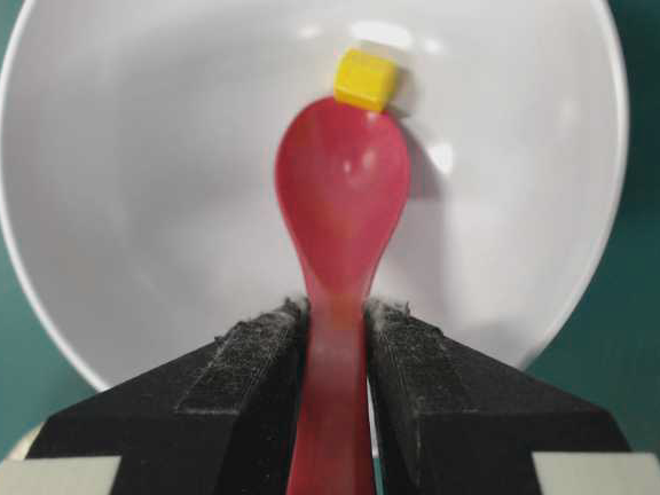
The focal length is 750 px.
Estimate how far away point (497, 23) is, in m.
0.20
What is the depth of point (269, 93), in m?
0.23
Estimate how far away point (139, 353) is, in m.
0.20
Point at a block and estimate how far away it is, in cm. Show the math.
Pixel: (366, 78)
Endpoints: (336, 70), (394, 89)
Size in the image = sqrt((394 - 336)^2 + (89 - 70)^2) = 61 px
True size ≈ 1.8 cm
Distance from the camera = focal length * true size / size in the image = 750 * 1.8 / 61 = 22.1 cm
